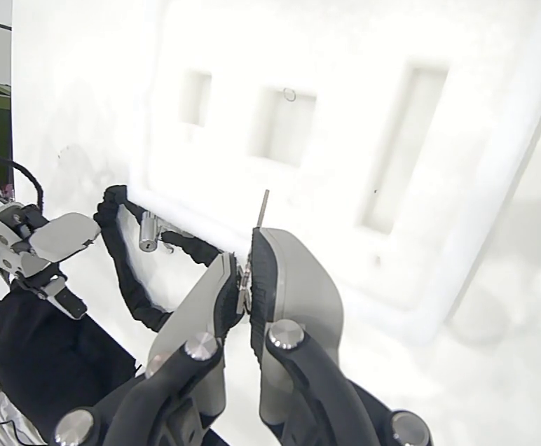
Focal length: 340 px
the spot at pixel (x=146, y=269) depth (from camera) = 41.1 cm
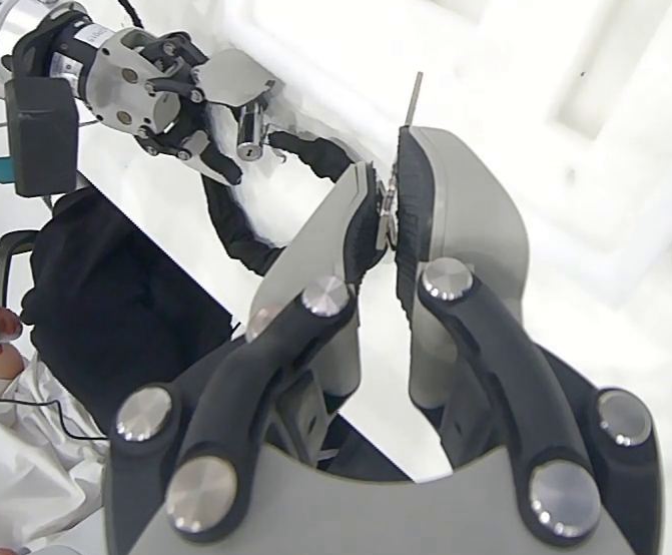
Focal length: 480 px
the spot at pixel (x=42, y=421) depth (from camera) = 88.9 cm
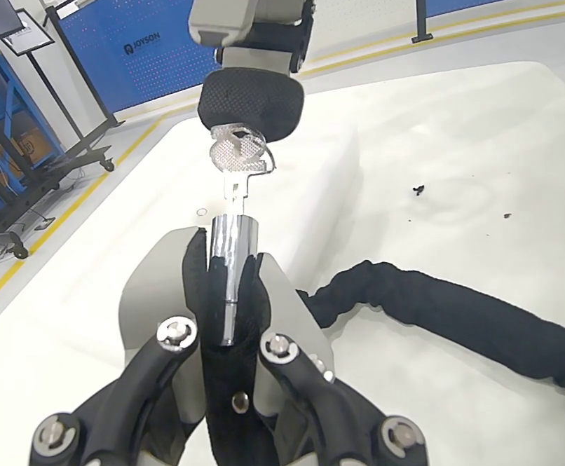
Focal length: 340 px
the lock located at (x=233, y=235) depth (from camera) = 12.4 cm
